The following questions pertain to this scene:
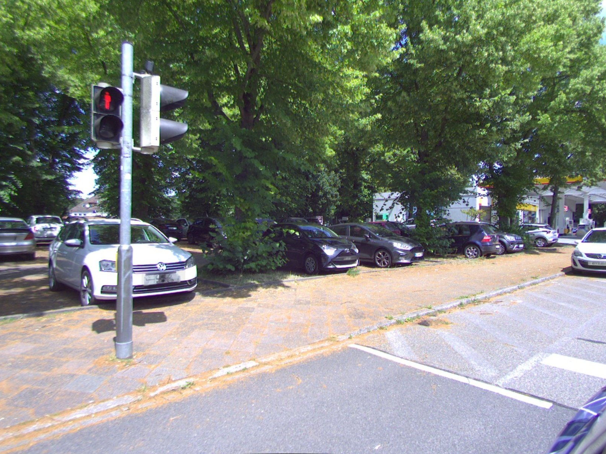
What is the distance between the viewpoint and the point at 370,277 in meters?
9.34

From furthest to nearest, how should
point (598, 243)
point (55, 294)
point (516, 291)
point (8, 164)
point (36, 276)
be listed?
point (8, 164) → point (598, 243) → point (36, 276) → point (516, 291) → point (55, 294)

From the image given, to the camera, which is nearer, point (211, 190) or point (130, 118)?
point (130, 118)

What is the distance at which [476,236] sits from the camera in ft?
50.5

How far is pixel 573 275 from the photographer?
11551 mm

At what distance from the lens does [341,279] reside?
8.79 metres

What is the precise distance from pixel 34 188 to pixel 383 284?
1398 inches

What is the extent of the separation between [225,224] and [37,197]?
3250 cm

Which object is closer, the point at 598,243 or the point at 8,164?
the point at 598,243

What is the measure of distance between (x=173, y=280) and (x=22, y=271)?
7.14 m

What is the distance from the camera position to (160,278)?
583 centimetres

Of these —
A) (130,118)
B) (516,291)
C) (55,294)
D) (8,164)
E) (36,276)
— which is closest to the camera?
(130,118)

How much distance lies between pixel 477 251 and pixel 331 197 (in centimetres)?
3696

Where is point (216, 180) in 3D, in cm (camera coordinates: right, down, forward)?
(-192, -98, 823)

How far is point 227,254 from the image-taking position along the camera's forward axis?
8148 millimetres

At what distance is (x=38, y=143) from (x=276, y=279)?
35.8 m

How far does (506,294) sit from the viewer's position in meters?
8.44

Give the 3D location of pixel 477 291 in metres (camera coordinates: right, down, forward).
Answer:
(3.78, 1.35, 8.32)

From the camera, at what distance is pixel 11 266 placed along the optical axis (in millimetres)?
10991

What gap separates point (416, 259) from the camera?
39.9 ft

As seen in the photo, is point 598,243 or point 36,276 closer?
point 36,276

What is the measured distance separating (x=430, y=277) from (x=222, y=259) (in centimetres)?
532

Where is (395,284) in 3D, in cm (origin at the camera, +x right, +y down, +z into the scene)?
(208, 126, 859)
